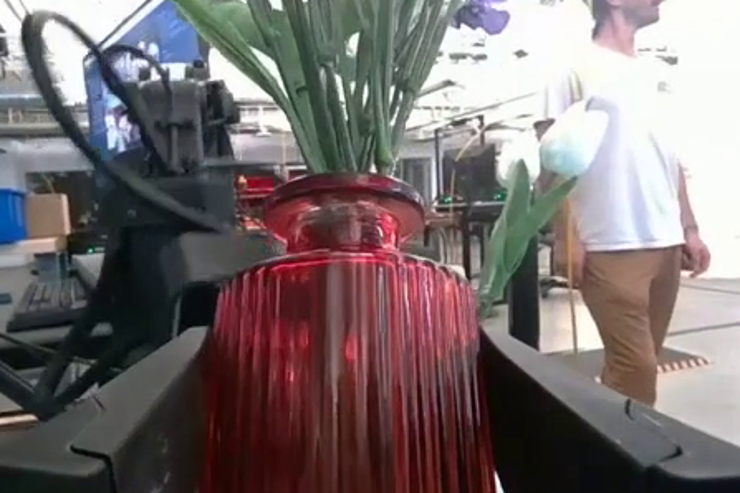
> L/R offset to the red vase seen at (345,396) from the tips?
left: 0.1 inches
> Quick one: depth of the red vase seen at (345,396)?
3.3 inches
